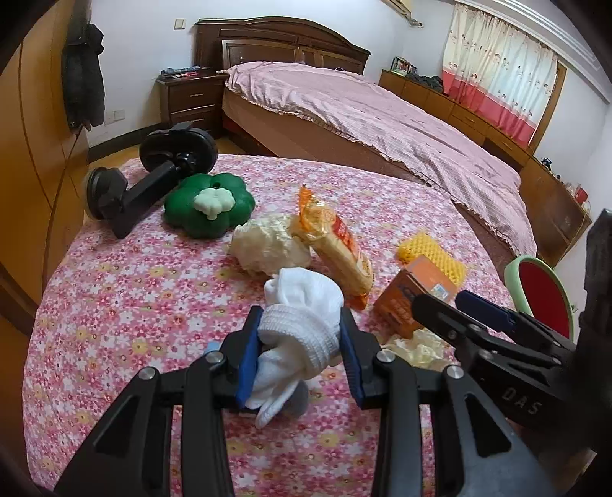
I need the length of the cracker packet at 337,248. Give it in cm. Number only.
9.2
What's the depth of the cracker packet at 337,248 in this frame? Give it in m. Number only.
0.169
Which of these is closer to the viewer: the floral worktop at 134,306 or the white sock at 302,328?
white sock
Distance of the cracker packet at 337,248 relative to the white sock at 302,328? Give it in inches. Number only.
3.6
